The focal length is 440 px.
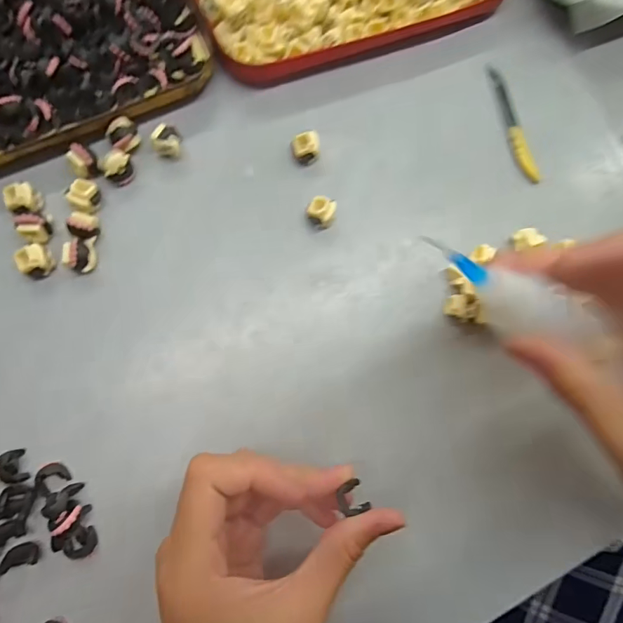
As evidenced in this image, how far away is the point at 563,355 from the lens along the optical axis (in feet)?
0.534

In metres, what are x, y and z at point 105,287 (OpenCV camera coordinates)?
(-0.112, -0.013, 0.238)

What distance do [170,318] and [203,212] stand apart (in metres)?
0.063

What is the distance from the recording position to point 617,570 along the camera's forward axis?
0.337 meters

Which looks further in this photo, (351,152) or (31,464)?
(351,152)

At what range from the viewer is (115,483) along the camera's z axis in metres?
0.219

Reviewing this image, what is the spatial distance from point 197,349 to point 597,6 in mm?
316

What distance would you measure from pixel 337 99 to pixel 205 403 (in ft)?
0.651

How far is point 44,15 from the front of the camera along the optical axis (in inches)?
9.37

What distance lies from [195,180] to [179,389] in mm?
118

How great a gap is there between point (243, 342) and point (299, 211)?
8.2cm

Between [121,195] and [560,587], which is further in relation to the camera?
[560,587]

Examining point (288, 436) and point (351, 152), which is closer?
point (288, 436)

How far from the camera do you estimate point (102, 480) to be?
0.219m

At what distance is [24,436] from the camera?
21.9cm

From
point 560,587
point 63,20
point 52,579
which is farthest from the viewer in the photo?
point 560,587

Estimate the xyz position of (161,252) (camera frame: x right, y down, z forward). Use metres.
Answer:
(-0.083, -0.033, 0.242)

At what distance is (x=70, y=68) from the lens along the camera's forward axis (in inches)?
9.31

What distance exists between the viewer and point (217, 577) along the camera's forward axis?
0.529 ft

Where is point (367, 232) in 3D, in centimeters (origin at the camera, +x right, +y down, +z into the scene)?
(3.3, -4.6, 25.6)

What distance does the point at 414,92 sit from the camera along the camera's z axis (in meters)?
0.283

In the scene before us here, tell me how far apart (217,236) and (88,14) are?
13.8 centimetres

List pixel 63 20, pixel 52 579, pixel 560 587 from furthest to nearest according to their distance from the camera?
pixel 560 587 → pixel 63 20 → pixel 52 579
